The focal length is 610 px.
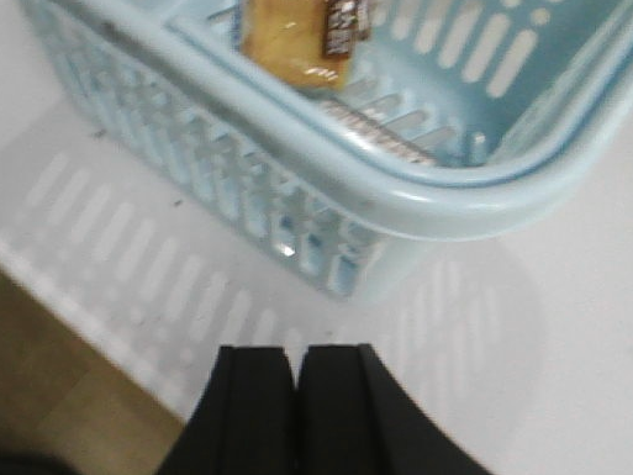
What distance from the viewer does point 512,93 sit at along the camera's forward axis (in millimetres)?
385

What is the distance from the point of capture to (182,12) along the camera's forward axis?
0.44 m

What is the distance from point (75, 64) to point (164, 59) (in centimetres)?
14.1

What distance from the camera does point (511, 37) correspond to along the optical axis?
0.36m

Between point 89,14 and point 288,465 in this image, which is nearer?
point 288,465

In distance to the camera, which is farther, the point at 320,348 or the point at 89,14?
the point at 89,14

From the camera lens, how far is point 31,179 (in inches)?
14.95

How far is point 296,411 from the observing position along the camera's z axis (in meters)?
0.10

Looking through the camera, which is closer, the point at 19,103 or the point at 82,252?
the point at 82,252

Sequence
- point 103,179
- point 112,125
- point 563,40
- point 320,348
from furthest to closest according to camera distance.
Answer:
point 103,179, point 112,125, point 563,40, point 320,348

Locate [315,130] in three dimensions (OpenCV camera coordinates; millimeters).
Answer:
(0, -34, 190)

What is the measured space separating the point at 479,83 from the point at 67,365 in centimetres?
94.8

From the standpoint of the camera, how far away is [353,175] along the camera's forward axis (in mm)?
184

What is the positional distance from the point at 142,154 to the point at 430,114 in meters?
0.19

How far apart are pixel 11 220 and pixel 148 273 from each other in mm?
93

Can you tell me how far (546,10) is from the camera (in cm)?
33.8

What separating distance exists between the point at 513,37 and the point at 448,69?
0.05 m

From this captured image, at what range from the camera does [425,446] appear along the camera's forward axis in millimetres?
81

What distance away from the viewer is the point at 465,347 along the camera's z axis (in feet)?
1.18

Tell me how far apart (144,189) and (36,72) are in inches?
4.89

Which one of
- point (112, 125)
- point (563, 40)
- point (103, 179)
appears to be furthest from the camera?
point (103, 179)

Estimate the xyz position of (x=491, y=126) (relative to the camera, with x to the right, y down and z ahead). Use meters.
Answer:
(0.115, -0.073, 0.407)

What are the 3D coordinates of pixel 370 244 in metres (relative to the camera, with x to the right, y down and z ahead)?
(0.023, 0.003, 0.259)
